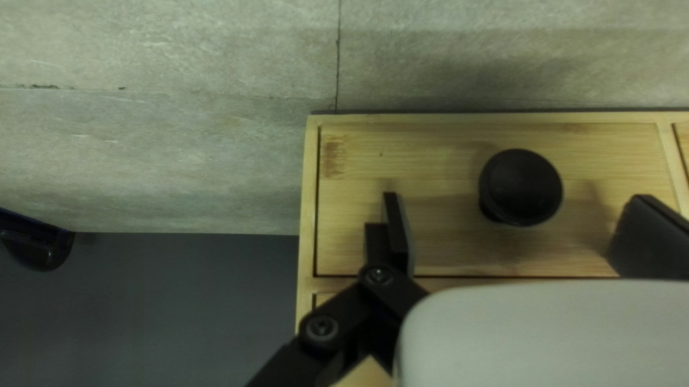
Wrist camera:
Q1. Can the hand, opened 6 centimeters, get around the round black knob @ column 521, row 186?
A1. yes

